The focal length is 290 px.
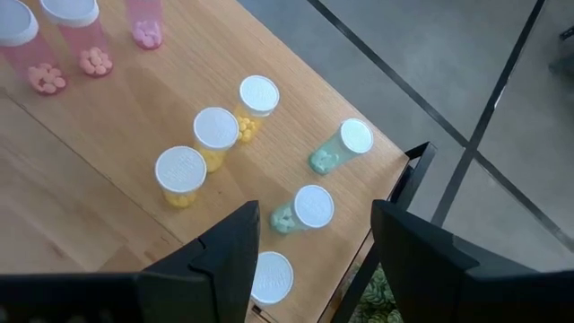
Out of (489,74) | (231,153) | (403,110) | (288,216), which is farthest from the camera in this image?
(489,74)

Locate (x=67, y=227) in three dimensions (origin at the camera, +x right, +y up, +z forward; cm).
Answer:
(-23.6, -6.8, 30.1)

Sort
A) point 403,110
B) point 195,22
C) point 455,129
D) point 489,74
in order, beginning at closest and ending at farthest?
point 195,22 → point 403,110 → point 455,129 → point 489,74

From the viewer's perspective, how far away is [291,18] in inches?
65.22

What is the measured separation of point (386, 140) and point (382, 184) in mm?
48

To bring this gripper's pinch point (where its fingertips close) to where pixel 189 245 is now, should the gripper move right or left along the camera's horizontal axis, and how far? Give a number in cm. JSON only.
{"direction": "left", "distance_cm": 3.6}

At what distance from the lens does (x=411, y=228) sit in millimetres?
79

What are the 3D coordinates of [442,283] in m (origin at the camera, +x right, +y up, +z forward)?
(0.034, -0.027, 0.065)

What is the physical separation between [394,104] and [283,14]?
2.709 feet

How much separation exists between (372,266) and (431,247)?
17.1 centimetres

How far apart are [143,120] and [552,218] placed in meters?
2.54

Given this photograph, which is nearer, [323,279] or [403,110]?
[323,279]

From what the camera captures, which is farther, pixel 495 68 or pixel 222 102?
pixel 495 68

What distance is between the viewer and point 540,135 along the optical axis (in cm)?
216.3

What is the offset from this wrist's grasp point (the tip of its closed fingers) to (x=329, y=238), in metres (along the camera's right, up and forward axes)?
(0.020, -0.045, 0.132)

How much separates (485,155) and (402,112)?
67.5 cm

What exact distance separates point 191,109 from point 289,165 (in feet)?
0.30

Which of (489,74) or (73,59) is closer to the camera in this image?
(73,59)

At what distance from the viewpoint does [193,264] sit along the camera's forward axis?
0.200 feet

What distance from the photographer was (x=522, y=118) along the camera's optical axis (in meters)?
2.15

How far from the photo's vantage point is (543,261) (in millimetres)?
1762

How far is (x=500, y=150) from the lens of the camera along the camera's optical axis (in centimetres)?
195.7

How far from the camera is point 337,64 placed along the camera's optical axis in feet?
5.48

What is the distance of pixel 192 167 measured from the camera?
159mm

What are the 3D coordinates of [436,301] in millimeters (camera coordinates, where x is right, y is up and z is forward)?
(34, -33, 67)

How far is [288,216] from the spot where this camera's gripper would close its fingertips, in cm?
10.7

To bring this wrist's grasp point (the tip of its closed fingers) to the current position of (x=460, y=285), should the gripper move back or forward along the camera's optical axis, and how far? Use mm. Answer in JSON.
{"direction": "back", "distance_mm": 50}
